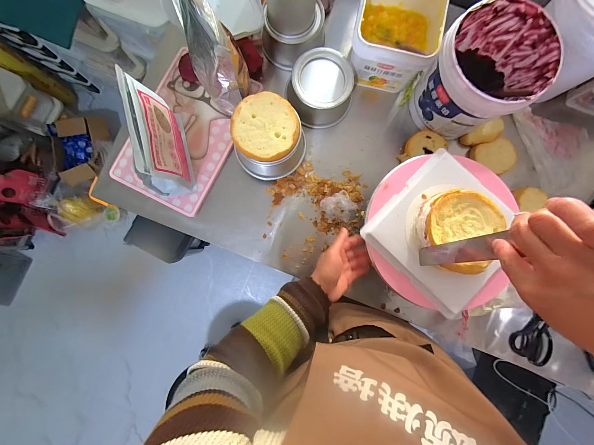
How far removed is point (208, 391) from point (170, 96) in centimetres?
62.0

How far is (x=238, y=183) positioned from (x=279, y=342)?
1.200 feet

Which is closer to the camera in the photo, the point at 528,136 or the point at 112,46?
the point at 528,136

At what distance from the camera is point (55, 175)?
124.3 centimetres

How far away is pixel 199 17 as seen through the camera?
0.36 metres

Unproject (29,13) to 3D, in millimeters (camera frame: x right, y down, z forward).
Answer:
(-740, -579, 701)

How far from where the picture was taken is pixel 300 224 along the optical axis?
1.965 ft

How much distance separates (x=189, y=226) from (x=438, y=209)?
1.688 feet

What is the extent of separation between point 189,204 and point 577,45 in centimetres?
83.9

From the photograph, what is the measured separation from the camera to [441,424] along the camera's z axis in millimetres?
223

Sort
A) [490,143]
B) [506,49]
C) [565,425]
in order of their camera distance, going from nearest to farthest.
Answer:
[506,49] < [490,143] < [565,425]

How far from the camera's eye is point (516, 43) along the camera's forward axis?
50.6 centimetres

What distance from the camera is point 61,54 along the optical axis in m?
1.14

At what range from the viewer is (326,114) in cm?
60.5

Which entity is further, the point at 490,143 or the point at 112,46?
the point at 112,46

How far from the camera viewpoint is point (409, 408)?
232 millimetres

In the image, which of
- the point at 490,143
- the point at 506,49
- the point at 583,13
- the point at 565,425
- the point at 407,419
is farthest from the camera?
the point at 565,425

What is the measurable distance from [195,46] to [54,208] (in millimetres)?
1198

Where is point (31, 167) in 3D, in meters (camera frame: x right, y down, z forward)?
(-1.299, -0.268, 1.239)

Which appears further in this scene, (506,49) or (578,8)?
(506,49)

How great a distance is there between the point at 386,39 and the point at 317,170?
336 millimetres

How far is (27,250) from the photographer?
1.27 meters

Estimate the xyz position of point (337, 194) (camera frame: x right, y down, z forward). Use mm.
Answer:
(92, -64, 576)
